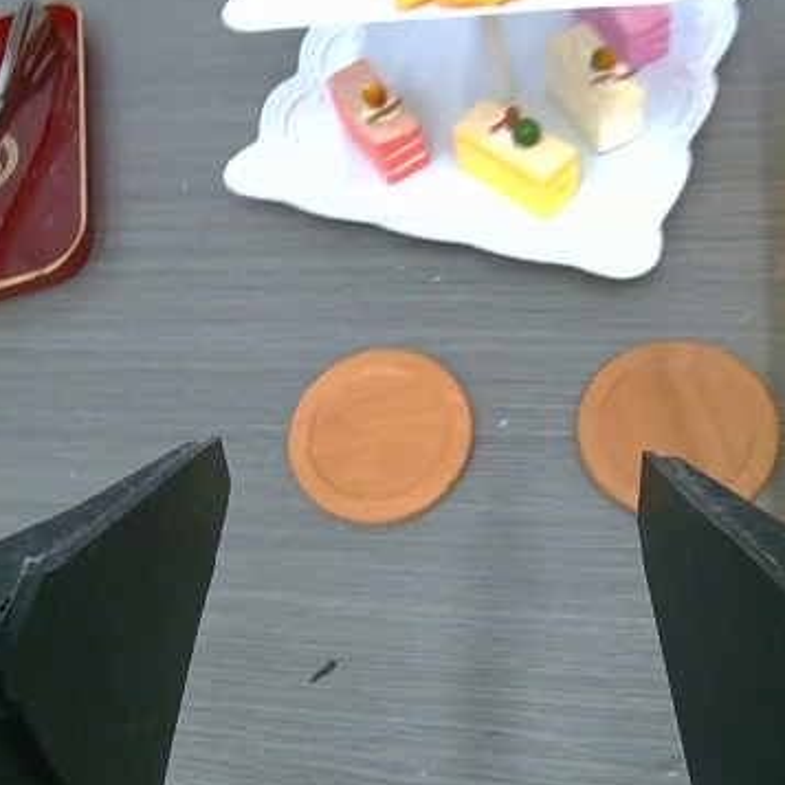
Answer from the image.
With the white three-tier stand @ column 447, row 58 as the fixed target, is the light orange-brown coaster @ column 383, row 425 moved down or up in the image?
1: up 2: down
1
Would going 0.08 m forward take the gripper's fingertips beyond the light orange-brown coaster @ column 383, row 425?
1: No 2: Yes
1
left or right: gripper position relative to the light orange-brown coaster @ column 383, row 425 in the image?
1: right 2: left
1
